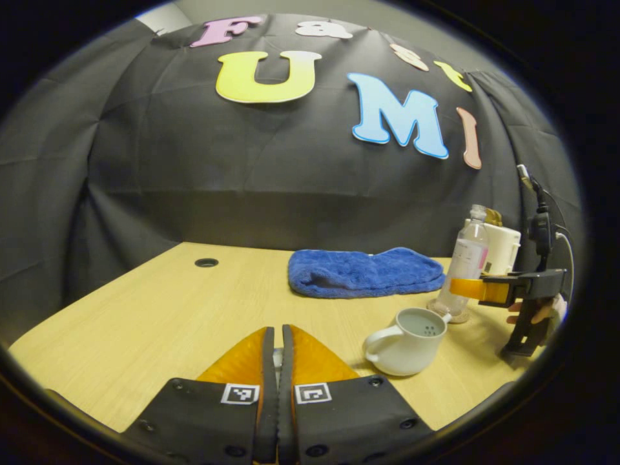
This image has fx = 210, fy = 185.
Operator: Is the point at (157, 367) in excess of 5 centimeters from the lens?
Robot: Yes.
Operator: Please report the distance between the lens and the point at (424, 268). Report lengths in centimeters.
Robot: 41.9 centimeters.
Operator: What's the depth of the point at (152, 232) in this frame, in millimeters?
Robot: 528 millimeters.
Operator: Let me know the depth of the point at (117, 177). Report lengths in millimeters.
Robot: 427 millimeters.
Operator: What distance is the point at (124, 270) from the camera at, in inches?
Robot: 20.0 inches.
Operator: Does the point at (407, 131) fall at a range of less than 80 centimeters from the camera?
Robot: Yes.
